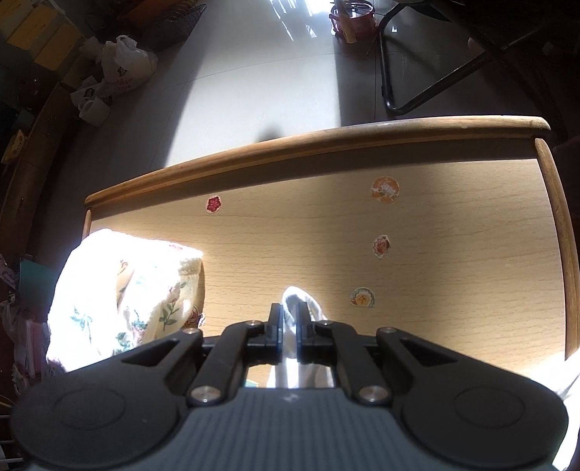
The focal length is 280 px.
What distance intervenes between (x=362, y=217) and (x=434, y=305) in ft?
0.241

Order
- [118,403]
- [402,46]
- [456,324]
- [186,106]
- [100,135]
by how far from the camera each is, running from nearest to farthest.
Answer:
[118,403], [456,324], [402,46], [186,106], [100,135]

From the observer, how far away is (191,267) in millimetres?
200

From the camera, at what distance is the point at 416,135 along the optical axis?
175mm

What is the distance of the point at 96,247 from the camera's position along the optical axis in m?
0.224

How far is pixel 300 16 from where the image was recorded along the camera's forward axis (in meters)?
0.940

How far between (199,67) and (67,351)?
4.042ft

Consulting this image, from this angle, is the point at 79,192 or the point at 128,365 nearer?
the point at 128,365

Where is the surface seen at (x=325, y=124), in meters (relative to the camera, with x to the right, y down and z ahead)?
(0.098, -0.306, 0.732)

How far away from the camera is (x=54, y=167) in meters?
1.365

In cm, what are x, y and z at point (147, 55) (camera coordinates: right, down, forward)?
(-73.9, -94.6, 111.9)

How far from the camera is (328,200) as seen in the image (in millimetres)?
192

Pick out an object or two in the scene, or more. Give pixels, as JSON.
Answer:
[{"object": "white garment", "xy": [290, 296]}]

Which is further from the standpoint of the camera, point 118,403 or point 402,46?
point 402,46

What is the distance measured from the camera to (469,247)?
0.152 metres

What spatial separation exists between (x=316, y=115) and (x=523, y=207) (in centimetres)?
69.3

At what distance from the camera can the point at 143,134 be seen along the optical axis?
40.70 inches

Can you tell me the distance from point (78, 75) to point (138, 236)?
190.7cm
